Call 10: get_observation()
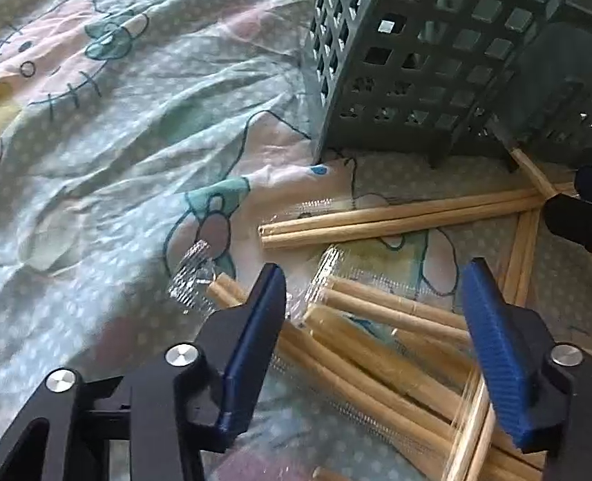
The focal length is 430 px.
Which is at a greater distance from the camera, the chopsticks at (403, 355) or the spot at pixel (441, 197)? The spot at pixel (441, 197).
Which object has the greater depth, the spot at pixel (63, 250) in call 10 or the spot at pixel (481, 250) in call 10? The spot at pixel (481, 250) in call 10.
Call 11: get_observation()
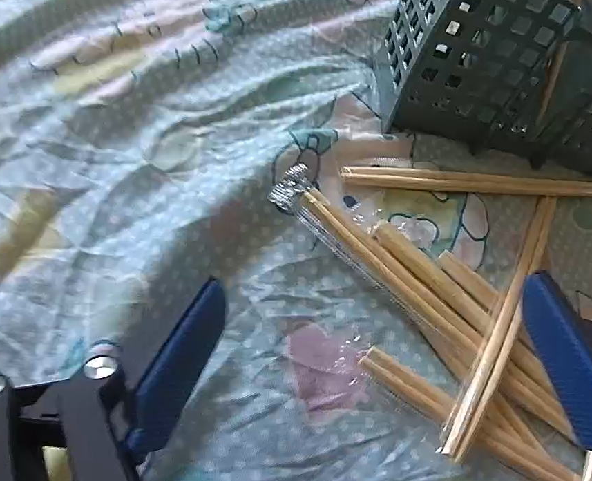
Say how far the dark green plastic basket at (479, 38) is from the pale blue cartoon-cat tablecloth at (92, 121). 181 mm.
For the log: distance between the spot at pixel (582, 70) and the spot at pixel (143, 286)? 228 mm.
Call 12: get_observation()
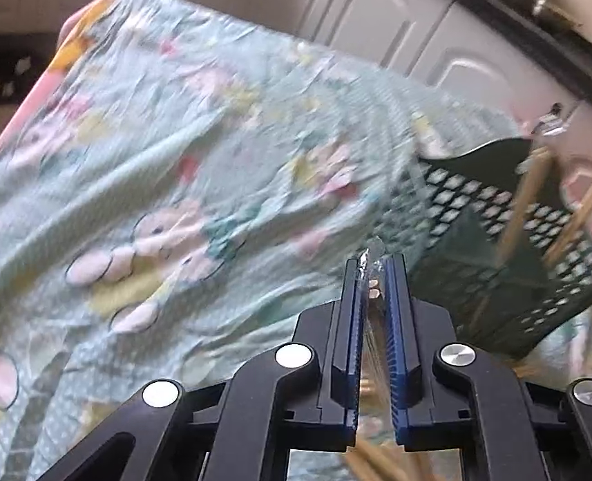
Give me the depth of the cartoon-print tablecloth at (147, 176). 322 mm.
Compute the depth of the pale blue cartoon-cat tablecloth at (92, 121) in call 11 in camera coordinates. 173 mm.
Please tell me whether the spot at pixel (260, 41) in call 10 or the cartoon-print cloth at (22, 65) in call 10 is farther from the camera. The spot at pixel (260, 41) in call 10.
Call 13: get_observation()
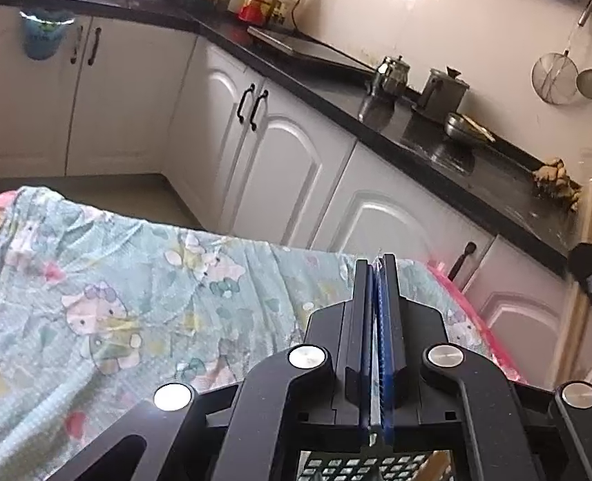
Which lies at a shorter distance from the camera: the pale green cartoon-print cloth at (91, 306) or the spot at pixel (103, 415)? The spot at pixel (103, 415).
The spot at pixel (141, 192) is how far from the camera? 1579 mm.
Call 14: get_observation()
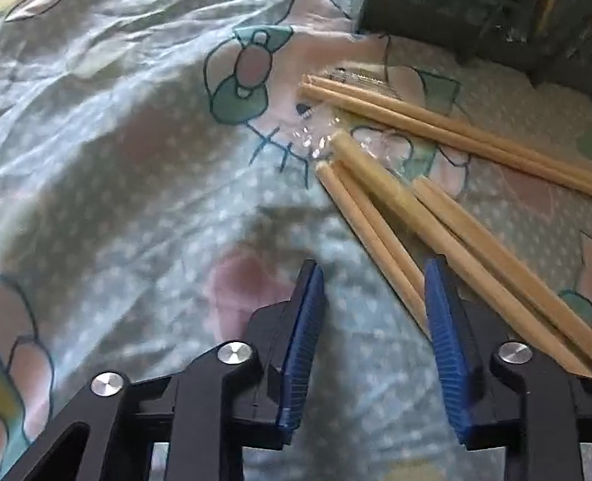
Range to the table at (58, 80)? 131 mm.
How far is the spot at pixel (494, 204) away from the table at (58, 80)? 173 mm.
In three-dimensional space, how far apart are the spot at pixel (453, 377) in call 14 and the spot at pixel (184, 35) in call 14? 148 mm.
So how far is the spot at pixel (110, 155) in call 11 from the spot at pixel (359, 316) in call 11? 122 mm.
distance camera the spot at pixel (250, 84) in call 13 1203 mm.
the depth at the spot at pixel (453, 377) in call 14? 79 mm.
